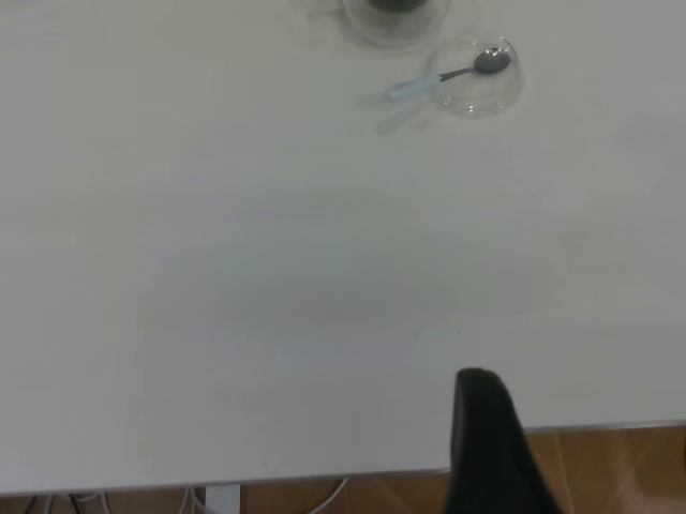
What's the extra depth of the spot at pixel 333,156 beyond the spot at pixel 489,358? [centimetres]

7.3 cm.

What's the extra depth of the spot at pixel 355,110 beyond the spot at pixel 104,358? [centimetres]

9.8 cm.

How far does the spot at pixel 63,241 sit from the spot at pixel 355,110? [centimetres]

26.1 cm.

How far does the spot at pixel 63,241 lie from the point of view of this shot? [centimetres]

51.4 cm.

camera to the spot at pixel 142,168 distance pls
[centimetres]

54.3 cm.

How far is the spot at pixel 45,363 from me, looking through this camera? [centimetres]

47.3 cm.

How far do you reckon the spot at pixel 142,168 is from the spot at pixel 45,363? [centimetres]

17.2 cm.

